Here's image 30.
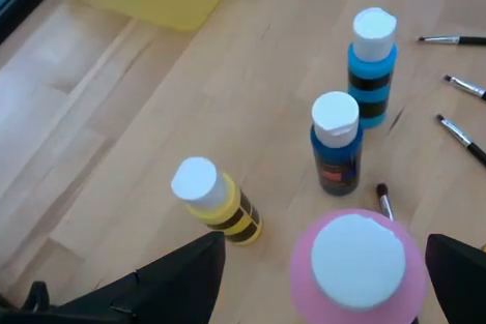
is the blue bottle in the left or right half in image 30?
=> Right
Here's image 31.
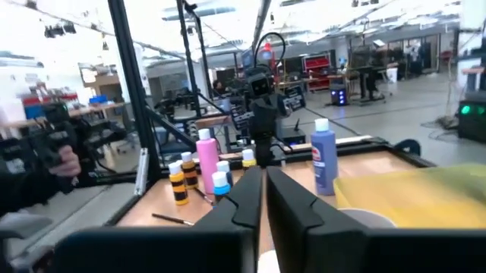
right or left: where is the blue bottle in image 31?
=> Right
